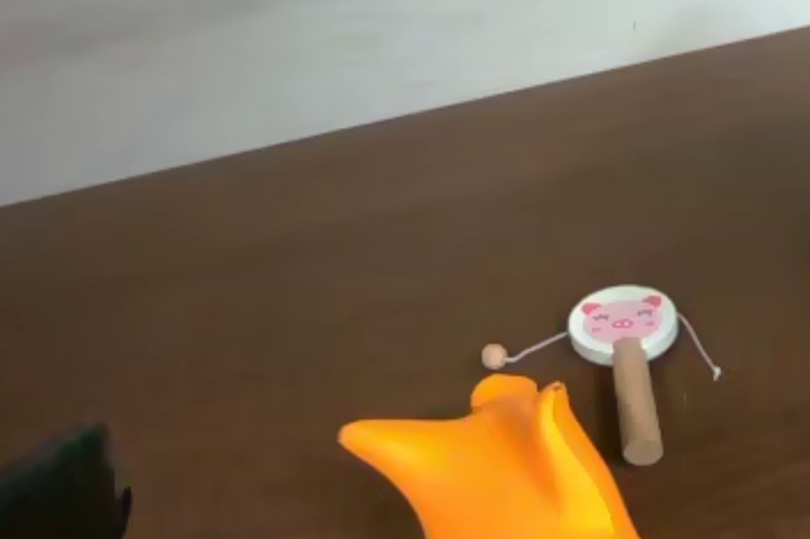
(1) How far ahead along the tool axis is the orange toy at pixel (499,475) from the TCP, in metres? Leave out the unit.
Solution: 0.093
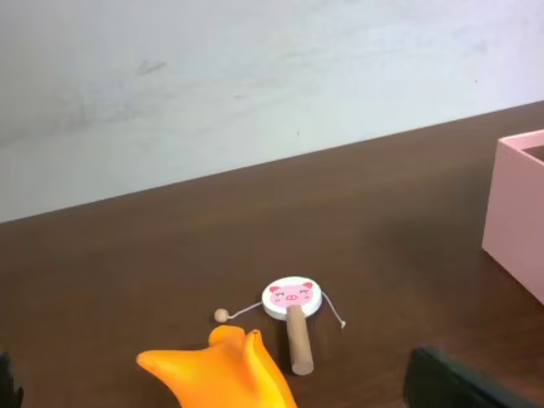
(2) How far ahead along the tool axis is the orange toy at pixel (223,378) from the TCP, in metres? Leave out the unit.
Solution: 0.095
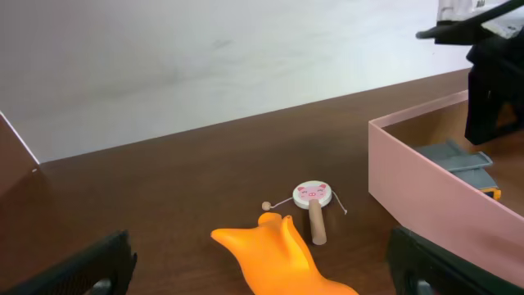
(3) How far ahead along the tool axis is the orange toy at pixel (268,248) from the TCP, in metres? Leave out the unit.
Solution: 0.093
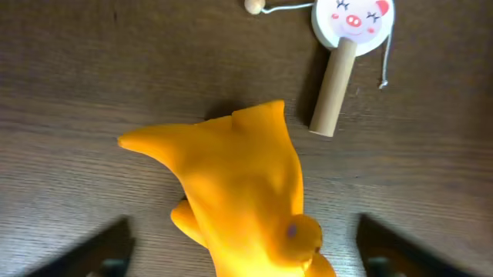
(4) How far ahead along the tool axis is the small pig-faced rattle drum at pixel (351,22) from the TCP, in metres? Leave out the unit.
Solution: 0.107
